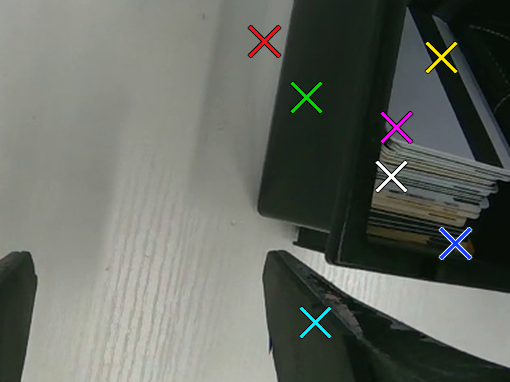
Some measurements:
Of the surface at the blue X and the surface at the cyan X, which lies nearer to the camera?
The surface at the cyan X.
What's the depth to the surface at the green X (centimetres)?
22.4 centimeters.
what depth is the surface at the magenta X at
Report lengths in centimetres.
20.1 centimeters.
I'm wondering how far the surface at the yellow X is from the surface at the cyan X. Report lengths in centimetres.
16.8 centimeters.
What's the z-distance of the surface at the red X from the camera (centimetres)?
24.8 centimeters.
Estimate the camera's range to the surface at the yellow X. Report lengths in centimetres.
24.1 centimeters.
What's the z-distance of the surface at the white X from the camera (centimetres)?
20.8 centimeters.
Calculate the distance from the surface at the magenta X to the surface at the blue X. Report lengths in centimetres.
5.3 centimeters.
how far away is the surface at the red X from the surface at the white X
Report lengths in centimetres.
8.3 centimeters.
